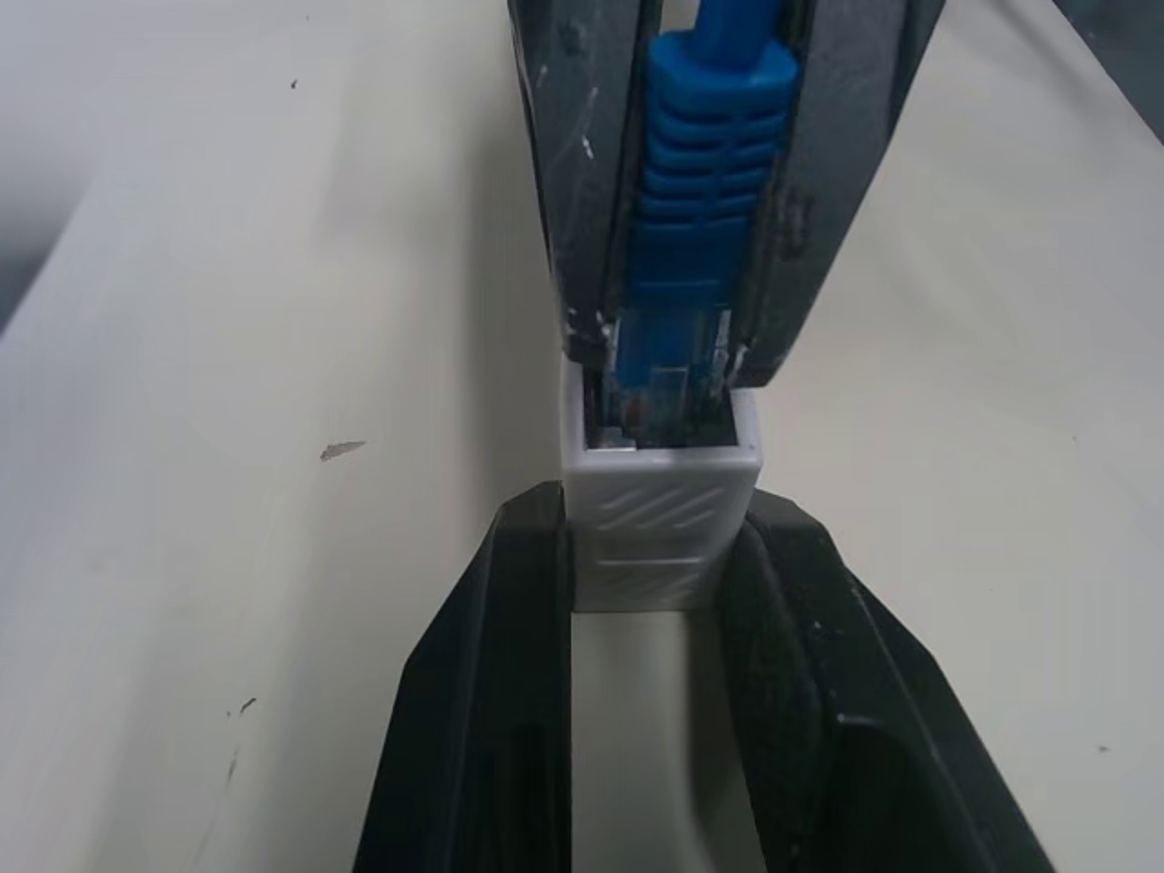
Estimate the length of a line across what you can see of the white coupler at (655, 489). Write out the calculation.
Physical span ≈ 1.9 cm
Edge pixels: (564, 489), (753, 489)
Apparent span = 753 - 564 = 189 px
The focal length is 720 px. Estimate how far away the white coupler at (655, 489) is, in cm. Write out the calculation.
Distance from the camera = focal length * physical span / apparent span = 720 * 1.9 / 189 = 7.2 cm
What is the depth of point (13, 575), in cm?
9.8
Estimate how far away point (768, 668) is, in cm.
7.0
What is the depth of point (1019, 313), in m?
0.126
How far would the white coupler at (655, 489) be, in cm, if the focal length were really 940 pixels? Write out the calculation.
Distance from the camera = focal length * physical span / apparent span = 940 * 1.9 / 189 = 9.4 cm
